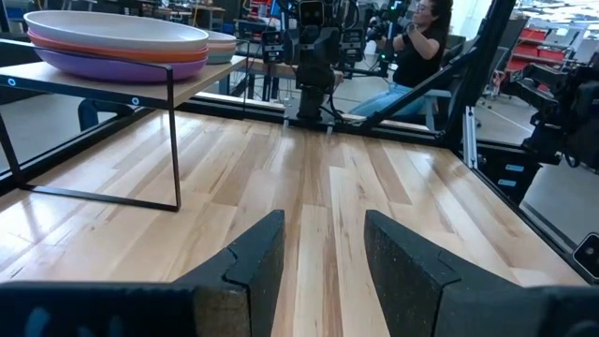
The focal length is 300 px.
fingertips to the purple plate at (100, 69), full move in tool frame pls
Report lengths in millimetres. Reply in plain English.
Using the gripper's own axes, the move from the fingertips to the purple plate at (100, 69) is 221 mm left, 48 mm up and 233 mm forward.
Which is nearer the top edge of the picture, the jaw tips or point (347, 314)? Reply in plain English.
The jaw tips are closer to the top edge than point (347, 314).
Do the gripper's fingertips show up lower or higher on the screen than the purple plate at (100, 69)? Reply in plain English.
The gripper's fingertips are lower in the image.
